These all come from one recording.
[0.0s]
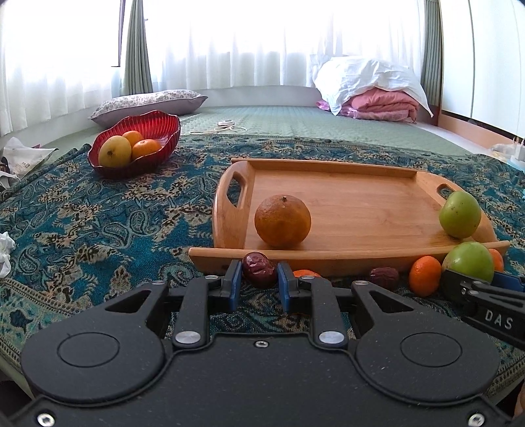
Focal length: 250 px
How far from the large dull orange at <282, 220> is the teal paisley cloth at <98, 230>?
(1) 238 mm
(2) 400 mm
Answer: 1
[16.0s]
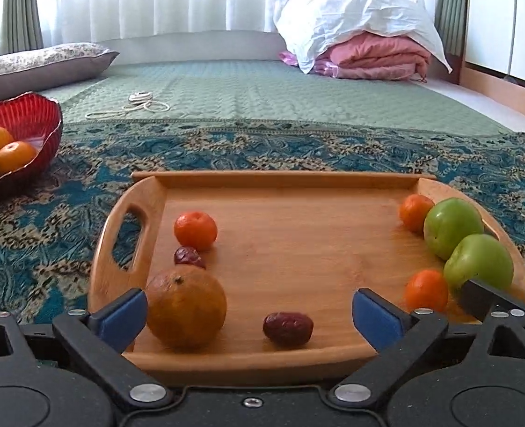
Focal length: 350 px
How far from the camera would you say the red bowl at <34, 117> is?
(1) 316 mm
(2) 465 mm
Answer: 2
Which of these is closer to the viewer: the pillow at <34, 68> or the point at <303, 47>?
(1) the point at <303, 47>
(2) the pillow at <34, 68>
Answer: 2
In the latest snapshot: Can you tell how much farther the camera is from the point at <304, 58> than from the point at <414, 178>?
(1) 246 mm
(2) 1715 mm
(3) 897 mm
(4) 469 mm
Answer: 3
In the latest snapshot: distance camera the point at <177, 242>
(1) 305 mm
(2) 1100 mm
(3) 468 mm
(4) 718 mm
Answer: 1
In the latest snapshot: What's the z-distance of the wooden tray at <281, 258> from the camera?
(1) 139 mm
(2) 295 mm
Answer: 2
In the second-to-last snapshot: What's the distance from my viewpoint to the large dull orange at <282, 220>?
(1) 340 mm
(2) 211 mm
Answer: 2
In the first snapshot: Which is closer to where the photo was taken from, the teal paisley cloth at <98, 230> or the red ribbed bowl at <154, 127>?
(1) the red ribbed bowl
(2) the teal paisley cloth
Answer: 2
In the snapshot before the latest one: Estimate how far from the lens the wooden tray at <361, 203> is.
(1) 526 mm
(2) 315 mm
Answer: 2
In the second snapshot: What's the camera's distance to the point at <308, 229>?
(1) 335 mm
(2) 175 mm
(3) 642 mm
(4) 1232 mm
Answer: 1
